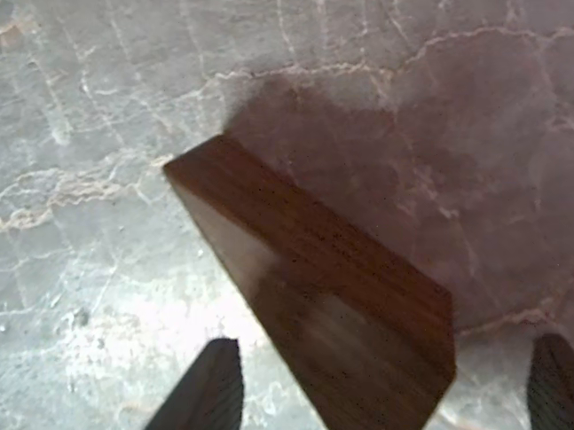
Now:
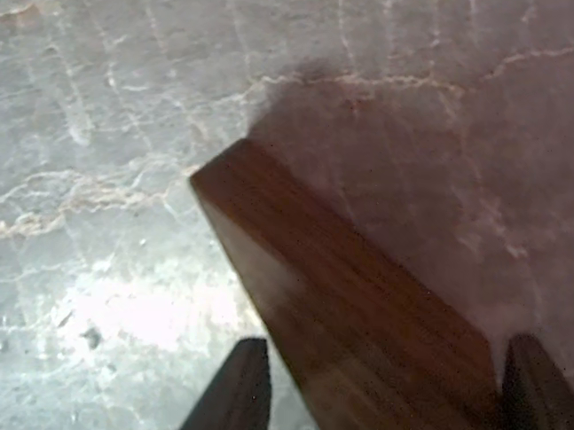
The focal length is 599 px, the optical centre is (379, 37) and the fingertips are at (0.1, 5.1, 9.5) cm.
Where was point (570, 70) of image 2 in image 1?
[484, 48]
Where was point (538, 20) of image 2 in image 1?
[454, 6]
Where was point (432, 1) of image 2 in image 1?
out of view
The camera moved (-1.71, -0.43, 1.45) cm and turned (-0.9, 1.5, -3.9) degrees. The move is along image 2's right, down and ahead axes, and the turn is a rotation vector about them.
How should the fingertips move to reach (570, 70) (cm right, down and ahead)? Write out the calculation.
Match in image 1: (484, 48)
Lens distortion: small
Corrected for the turn = (484, 48) rotated by (0.9, -1.5, 3.9) degrees = (467, 45)
Shift in x = 467 - 570 = -103 px
Pixels from centre = 467 - 379 = 88 px
Depth = (focal length × move right - pixels from centre × move ahead) / shift = (599 × (-1.71) - 88 × 1.45) / (-103) = (-1024.29 - 127.6) / (-103) = -1151.89 / (-103) = 11.2 cm
Right of the camera = (x - centre x) × depth / focal length = (570 - 379) × 11.2 / 599 = 3.6 cm
Down from the camera = (y - centre y) × depth / focal length = (70 - 37) × 11.2 / 599 = 0.6 cm
Offset = (right, down, depth) - fingertips = (3.6, 0.6, 11.2) - (0.1, 5.1, 9.5) = (3.5, -4.5, 1.7) cm
Between the fingers? no
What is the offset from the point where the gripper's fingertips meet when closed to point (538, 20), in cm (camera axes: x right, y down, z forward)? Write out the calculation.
Match in image 1: (454, 6)
Lens distortion: small
Corrected for the turn = (454, 6) rotated by (0.9, -1.5, 3.9) degrees = (440, 1)
Shift in x = 440 - 538 = -98 px
Pixels from centre = 440 - 379 = 61 px
Depth = (focal length × move right - pixels from centre × move ahead) / shift = (599 × (-1.71) - 61 × 1.45) / (-98) = (-1024.29 - 88.45) / (-98) = -1112.74 / (-98) = 11.4 cm
Right of the camera = (x - centre x) × depth / focal length = (538 - 379) × 11.4 / 599 = 3.0 cm
Down from the camera = (y - centre y) × depth / focal length = (20 - 37) × 11.4 / 599 = -0.3 cm
Offset = (right, down, depth) - fingertips = (3.0, -0.3, 11.4) - (0.1, 5.1, 9.5) = (2.9, -5.4, 1.9) cm
Between the fingers? no
